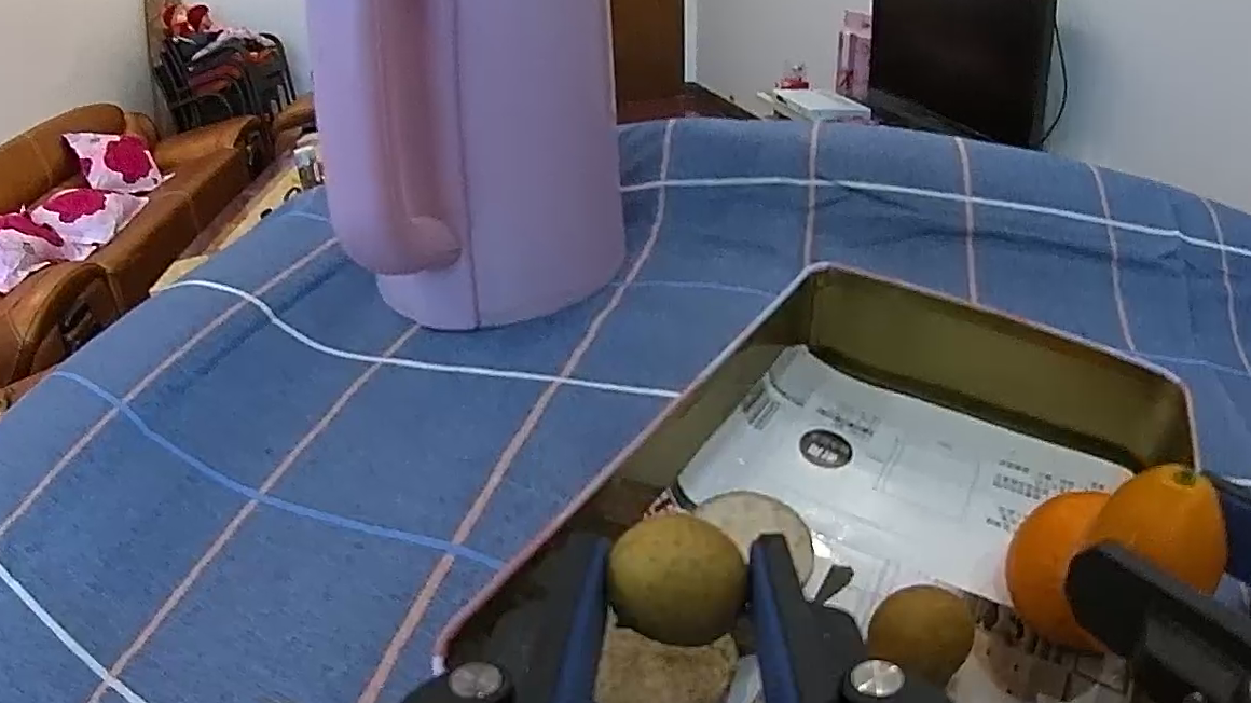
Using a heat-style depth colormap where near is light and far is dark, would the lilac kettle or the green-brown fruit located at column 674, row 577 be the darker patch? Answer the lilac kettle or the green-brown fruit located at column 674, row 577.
the lilac kettle
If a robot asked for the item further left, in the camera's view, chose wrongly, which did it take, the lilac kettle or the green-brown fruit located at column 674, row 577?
the green-brown fruit
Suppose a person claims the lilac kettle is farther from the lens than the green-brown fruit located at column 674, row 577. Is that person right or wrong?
right
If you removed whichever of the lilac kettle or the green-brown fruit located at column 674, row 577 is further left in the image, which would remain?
the green-brown fruit
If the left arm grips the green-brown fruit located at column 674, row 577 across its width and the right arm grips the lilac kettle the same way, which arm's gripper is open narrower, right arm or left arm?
left arm
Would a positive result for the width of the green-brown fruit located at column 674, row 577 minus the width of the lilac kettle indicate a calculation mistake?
yes
